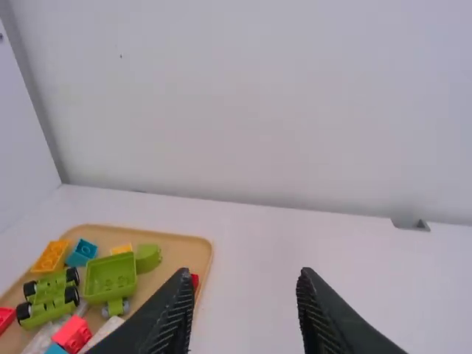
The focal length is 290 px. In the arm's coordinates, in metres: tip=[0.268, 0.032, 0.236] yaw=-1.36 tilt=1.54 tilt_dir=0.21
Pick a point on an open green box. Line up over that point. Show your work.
Open green box: at (110, 274)
Going straight down, the gripper lands: below the image
Offset right in the image ≈ -0.182 m
Offset up in the image ≈ 0.227 m
Image right, in the arm's axes = (cos(yaw), sin(yaw)) = (cos(-1.36), sin(-1.36)) = (0.209, -0.978)
Image up, in the arm's axes = (-sin(yaw), cos(yaw)) = (0.978, 0.209)
Move = offset right × image right + offset up × image up = -0.182 × (0.209, -0.978) + 0.227 × (0.978, 0.209) = (0.184, 0.225) m
Target = tip + move = (0.268, 0.032) + (0.184, 0.225) = (0.452, 0.257) m
Distance to move = √(0.184² + 0.225²) = 0.291 m
Lined up before moving (within 0.02 m)? 0.291 ≥ 0.02, so no
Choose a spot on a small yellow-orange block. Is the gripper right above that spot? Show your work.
Small yellow-orange block: at (121, 248)
Going straight down, the gripper lands: below the image
Offset right in the image ≈ -0.188 m
Offset up in the image ≈ 0.281 m
Image right, in the arm's axes = (cos(yaw), sin(yaw)) = (cos(-1.36), sin(-1.36)) = (0.209, -0.978)
Image up, in the arm's axes = (-sin(yaw), cos(yaw)) = (0.978, 0.209)
Move = offset right × image right + offset up × image up = -0.188 × (0.209, -0.978) + 0.281 × (0.978, 0.209) = (0.236, 0.243) m
Target = tip + move = (0.268, 0.032) + (0.236, 0.243) = (0.504, 0.275) m
Distance to move = √(0.236² + 0.243²) = 0.339 m
Lined up (within 0.02 m)? 0.339 ≥ 0.02, so no
